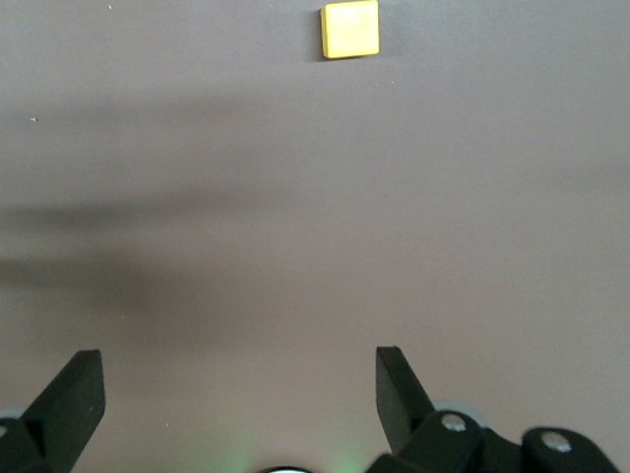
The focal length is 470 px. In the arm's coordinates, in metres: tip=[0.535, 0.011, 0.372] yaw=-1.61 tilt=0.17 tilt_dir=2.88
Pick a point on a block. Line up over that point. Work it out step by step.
Block: at (349, 30)
Spot straight below the gripper: (270, 145)
Error right in the picture ≈ 0.080 m
Error up in the picture ≈ 0.122 m
Picture right, in the arm's axes = (cos(yaw), sin(yaw)) = (cos(-1.61), sin(-1.61)) = (-0.039, -0.999)
Picture up, in the arm's axes = (-sin(yaw), cos(yaw)) = (0.999, -0.039)
Move = error right · picture right + error up · picture up = 0.080 · (-0.039, -0.999) + 0.122 · (0.999, -0.039) = (0.119, -0.085) m
New position = tip + move = (0.535, 0.011) + (0.119, -0.085) = (0.654, -0.074) m
Length of the move = √(0.119² + (-0.085)²) = 0.146 m
Lined up before moving (within 0.02 m)? 0.146 ≥ 0.02, so no
